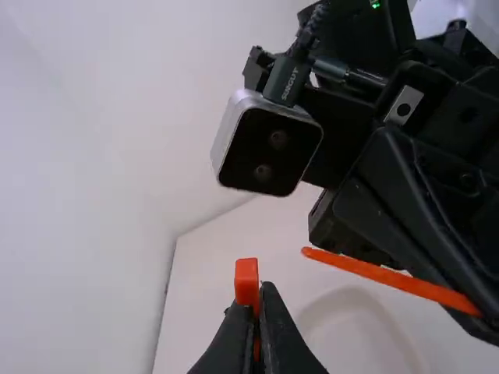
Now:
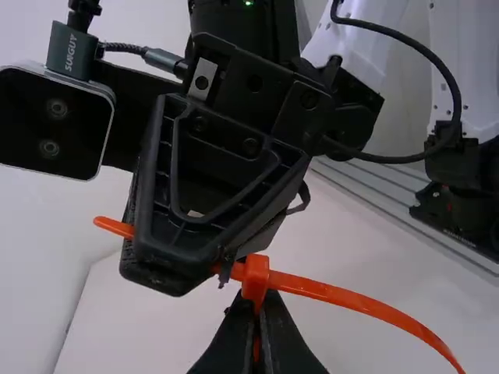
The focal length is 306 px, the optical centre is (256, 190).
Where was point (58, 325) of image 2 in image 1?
[160, 286]
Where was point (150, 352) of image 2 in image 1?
hidden
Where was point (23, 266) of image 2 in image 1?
[131, 237]
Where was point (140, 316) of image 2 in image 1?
[226, 281]
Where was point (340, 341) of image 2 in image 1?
[412, 303]
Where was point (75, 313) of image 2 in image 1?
[170, 278]
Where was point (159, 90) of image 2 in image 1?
moved
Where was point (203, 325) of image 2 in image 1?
[283, 288]
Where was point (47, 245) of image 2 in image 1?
[144, 221]
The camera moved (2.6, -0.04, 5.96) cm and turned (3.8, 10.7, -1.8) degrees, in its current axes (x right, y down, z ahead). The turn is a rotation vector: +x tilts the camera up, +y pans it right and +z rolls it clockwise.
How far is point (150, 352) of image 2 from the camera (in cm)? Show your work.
In image 1: hidden, so can't triangulate
Depth ≈ 50.0 cm
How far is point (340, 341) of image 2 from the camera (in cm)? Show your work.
In image 1: (412, 303)
Lens distortion: small
Corrected for the turn = (412, 303) rotated by (-3.8, -10.7, 1.8) degrees = (345, 321)
Parallax in y = 321 − 341 = -20 px
Pixels from centre = 321 − 190 = 131 px
Depth = (focal length × move down − pixels from centre × move ahead) / parallax = (306 × (-0.04) − 131 × 5.96) / (-20) = (-12.24 − 780.76) / (-20) = -793 / (-20) = 39.6 cm
